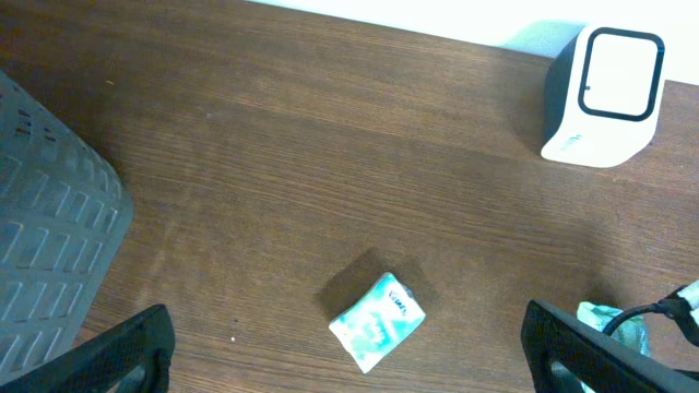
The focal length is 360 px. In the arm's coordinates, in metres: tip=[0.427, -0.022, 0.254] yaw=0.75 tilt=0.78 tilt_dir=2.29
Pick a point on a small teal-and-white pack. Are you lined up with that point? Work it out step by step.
Small teal-and-white pack: at (379, 321)
Where the gripper would land if lowered vertically: (342, 318)
Gap right in the image ≈ 0.033 m
Gap up in the image ≈ -0.002 m
Image right, in the arm's axes = (cos(yaw), sin(yaw)) = (cos(0.75), sin(0.75)) = (0.732, 0.682)
Image up, in the arm's axes = (-sin(yaw), cos(yaw)) = (-0.682, 0.732)
Move = gap right × image right + gap up × image up = 0.033 × (0.732, 0.682) + (-0.002) × (-0.682, 0.732) = (0.026, 0.021) m
New position = tip + move = (0.427, -0.022) + (0.026, 0.021) = (0.453, -0.001) m
Distance to move = √(0.026² + 0.021²) = 0.033 m
Lined up (within 0.02 m)? 0.033 ≥ 0.02, so no
